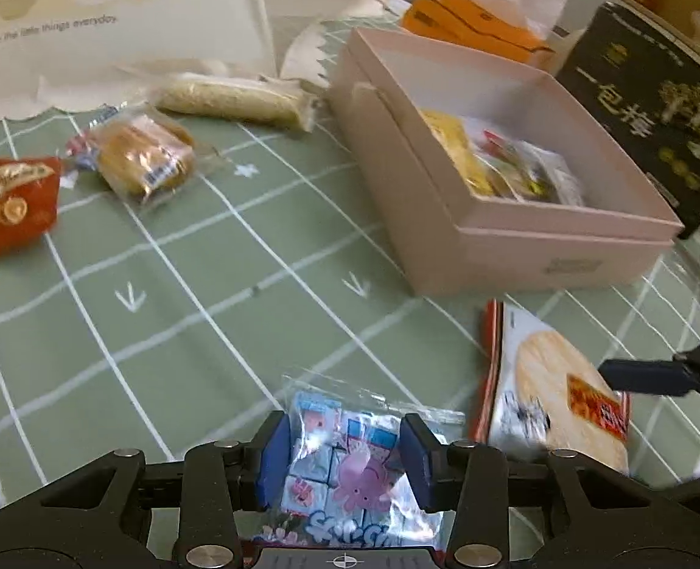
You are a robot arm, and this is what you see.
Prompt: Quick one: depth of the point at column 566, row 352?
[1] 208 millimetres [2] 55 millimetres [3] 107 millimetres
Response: [1]

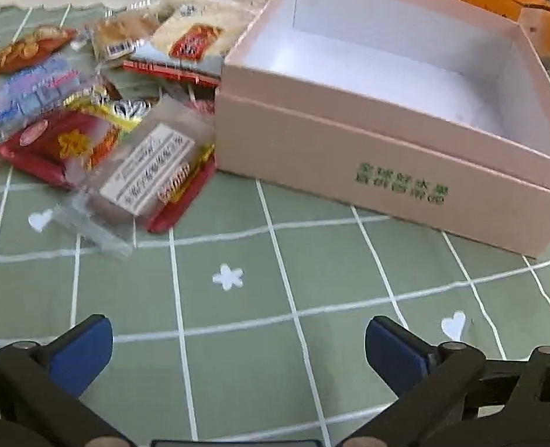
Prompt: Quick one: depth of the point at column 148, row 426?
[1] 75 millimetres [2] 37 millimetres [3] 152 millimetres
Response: [3]

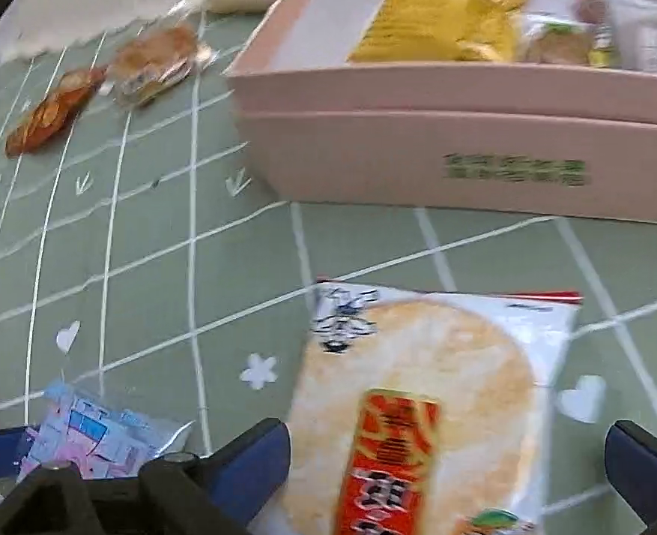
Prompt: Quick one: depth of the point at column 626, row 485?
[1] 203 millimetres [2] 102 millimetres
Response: [2]

